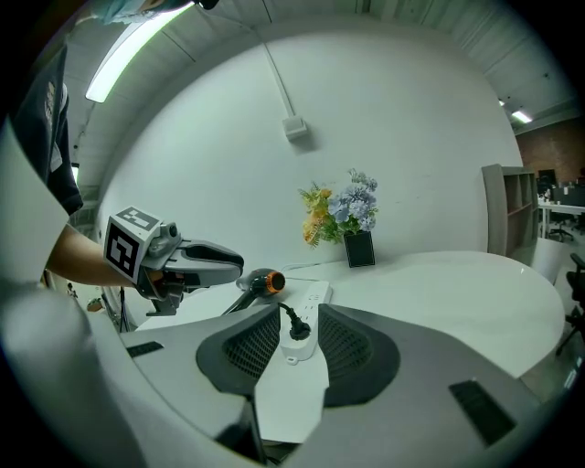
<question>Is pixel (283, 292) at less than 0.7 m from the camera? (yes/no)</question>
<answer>Yes.</answer>
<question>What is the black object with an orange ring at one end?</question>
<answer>A hair dryer</answer>
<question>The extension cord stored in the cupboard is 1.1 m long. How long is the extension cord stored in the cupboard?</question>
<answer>The extension cord in the cupboard is 1.1 m long.</answer>
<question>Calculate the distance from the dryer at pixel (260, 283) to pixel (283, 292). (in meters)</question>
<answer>0.10 m.</answer>
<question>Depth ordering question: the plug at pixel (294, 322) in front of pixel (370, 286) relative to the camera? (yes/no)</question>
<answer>Yes.</answer>
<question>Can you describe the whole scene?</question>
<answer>A white table stands by a white wall in an indoor space, with a power strip, a hair dryer and a pot of flowers on it. A gripper reaches in from the bottom of the view, and a person at the left holds another gripper with a black and white marker on it. Shelves and other furniture can be seen in the background on the right.</answer>
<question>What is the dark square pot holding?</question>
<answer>Blue and orange-yellow flowers</answer>
